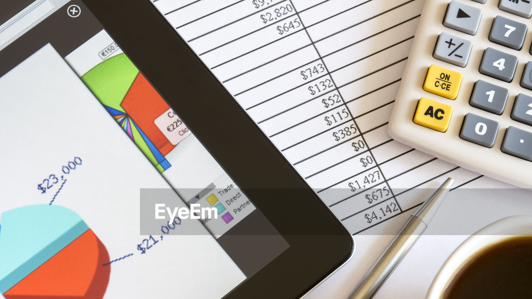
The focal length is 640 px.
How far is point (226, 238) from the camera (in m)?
0.200
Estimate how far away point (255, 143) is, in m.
0.205
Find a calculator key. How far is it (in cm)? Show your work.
Pixel: (479, 130)
Edge pixels: (462, 124), (495, 136)
Size in the image = √((495 - 462)² + (136 - 124)²) = 35 px
Actual size ≈ 1.2 cm
Distance from the camera = focal length × actual size / size in the image = 640 × 1.2 / 35 = 21.9 cm
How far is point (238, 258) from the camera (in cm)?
20.0
